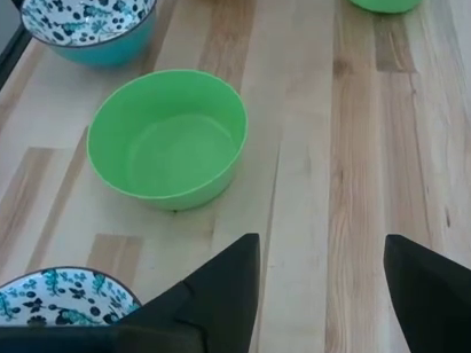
(1) What distance lies between the green bowl @ 166,138 and the tips of the gripper, in inches? Just the number.
Solution: 9.8
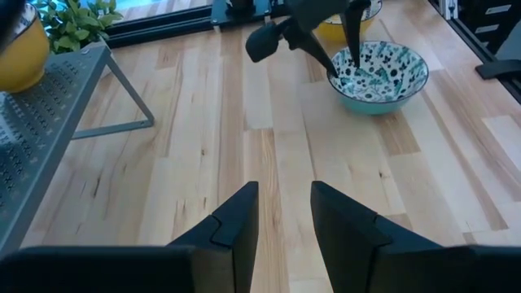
(2) What distance lies between the yellow-patterned bowl @ 24,55 and the tips of the gripper, in inches? Just the number.
Solution: 11.9
